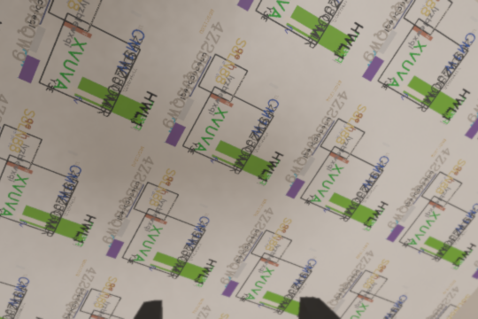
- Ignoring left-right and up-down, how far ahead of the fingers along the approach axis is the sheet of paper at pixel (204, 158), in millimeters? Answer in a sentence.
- For the fingertips to be even with the sheet of paper at pixel (204, 158), the arm must advance 70 millimeters.
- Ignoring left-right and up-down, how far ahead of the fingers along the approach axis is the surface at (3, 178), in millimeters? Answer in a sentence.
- For the fingertips to be even with the surface at (3, 178), the arm must advance 63 millimeters.
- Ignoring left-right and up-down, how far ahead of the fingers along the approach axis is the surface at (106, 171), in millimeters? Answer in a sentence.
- For the fingertips to be even with the surface at (106, 171), the arm must advance 67 millimeters.
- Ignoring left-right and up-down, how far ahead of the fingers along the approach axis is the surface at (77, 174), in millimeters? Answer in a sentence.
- For the fingertips to be even with the surface at (77, 174), the arm must advance 66 millimeters.
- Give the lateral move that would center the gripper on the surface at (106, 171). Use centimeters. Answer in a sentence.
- I need to move sideways to line up with the surface at (106, 171), and the move is 3.9 centimeters to the left.
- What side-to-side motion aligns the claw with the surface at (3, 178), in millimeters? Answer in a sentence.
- Taken left-right from the claw, the surface at (3, 178) is located 75 millimeters to the left.
